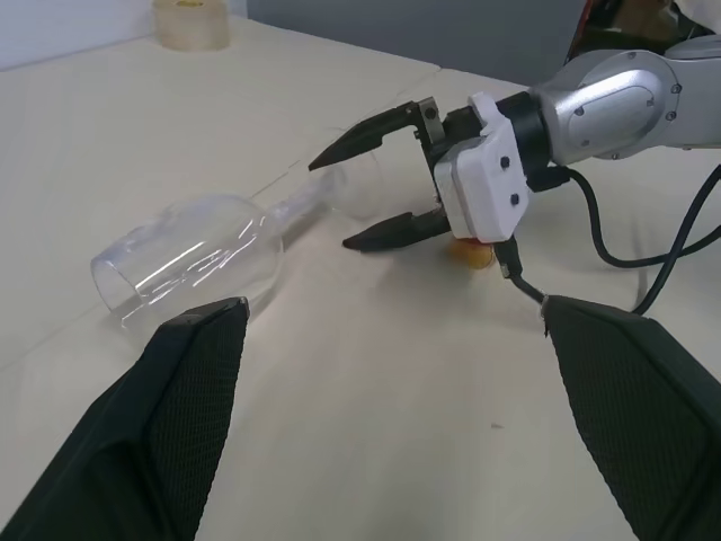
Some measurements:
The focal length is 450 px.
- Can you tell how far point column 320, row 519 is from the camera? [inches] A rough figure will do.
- 7in
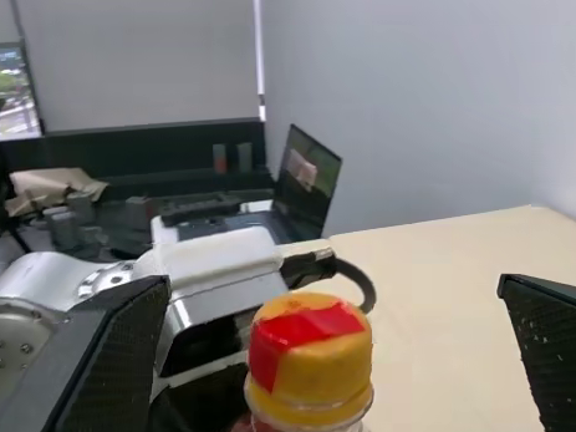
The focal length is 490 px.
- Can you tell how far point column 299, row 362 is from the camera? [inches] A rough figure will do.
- 4in
